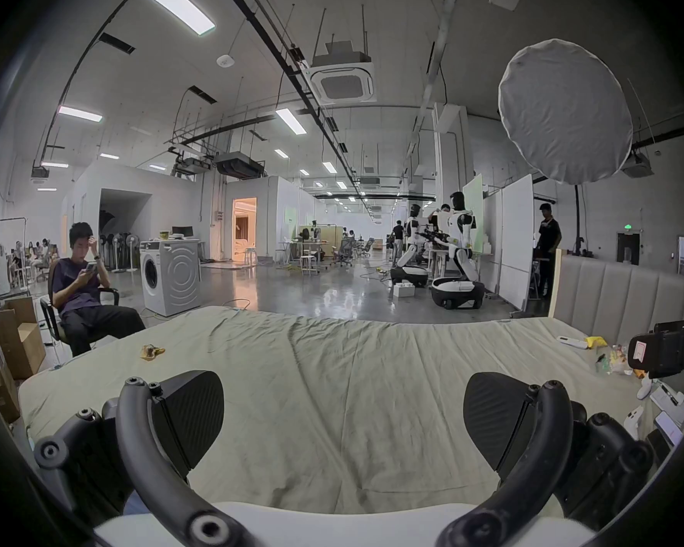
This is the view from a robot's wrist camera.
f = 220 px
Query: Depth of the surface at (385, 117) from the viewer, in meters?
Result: It's about 5.477 meters away.
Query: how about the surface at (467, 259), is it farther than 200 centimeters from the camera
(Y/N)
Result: Y
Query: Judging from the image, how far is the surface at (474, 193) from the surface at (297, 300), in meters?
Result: Around 3.672 meters.
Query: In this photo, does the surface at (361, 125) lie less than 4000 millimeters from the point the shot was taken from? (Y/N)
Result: N
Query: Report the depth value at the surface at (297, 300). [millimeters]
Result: 3170 millimeters.
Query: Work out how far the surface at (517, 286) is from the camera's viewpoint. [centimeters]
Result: About 232.0 centimeters from the camera.
